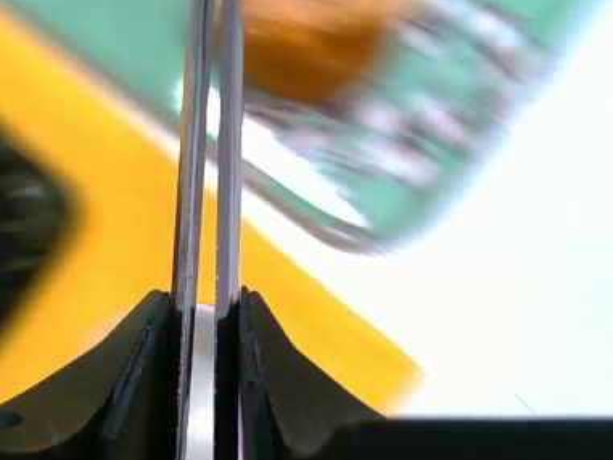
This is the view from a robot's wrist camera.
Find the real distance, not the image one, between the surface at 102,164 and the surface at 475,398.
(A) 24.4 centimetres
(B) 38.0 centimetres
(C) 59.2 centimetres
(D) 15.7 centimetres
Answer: (A)
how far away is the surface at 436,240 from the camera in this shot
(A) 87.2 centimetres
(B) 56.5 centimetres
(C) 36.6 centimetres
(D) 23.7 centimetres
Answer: (C)
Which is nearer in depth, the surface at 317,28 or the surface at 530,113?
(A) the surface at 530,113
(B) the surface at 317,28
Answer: (B)
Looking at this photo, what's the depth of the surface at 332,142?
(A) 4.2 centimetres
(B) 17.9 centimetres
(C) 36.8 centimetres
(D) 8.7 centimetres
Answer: (C)
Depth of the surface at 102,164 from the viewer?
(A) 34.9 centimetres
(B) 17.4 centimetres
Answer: (A)
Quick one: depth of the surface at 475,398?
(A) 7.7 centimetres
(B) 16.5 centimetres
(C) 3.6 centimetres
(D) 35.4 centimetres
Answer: (D)
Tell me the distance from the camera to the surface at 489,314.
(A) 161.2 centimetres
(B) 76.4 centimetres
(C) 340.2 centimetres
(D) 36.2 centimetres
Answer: (D)
